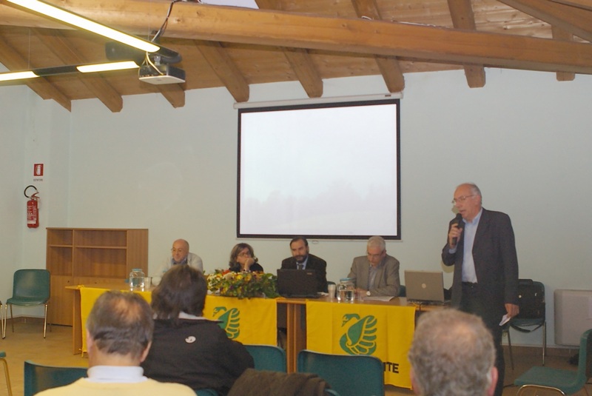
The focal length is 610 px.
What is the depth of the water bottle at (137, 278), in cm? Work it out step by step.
Edges: (136, 268), (136, 290)
Physical span ≈ 23.5 cm
Span in the image = 290 - 268 = 22 px
Distance = focal length * physical span / span in the image = 610 * 23.5 / 22 = 651.6 cm
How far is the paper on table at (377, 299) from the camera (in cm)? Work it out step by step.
Edges: (363, 298), (393, 298)
Physical span ≈ 28.4 cm
Span in the image = 393 - 363 = 30 px
Distance = focal length * physical span / span in the image = 610 * 28.4 / 30 = 577.5 cm
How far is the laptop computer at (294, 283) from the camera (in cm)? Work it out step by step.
Edges: (276, 283), (317, 283)
Physical span ≈ 38.6 cm
Span in the image = 317 - 276 = 41 px
Distance = focal length * physical span / span in the image = 610 * 38.6 / 41 = 574.3 cm
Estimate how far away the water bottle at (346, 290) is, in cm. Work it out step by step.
Edges: (346, 277), (346, 301)
Physical span ≈ 21.8 cm
Span in the image = 301 - 277 = 24 px
Distance = focal length * physical span / span in the image = 610 * 21.8 / 24 = 554.1 cm
